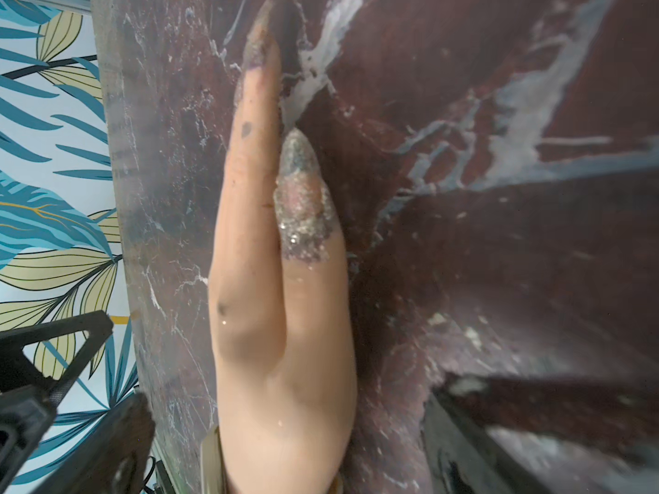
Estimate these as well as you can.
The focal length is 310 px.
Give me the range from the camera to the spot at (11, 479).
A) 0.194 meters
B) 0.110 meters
B) 0.110 meters

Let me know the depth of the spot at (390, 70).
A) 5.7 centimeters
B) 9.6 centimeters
B) 9.6 centimeters

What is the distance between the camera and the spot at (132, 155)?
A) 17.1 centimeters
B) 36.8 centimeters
B) 36.8 centimeters

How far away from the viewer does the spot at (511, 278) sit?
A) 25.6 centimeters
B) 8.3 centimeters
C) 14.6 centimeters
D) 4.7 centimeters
B) 8.3 centimeters

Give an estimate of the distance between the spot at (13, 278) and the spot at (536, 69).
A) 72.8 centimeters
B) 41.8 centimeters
A) 72.8 centimeters

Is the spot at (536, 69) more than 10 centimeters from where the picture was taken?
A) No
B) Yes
A) No

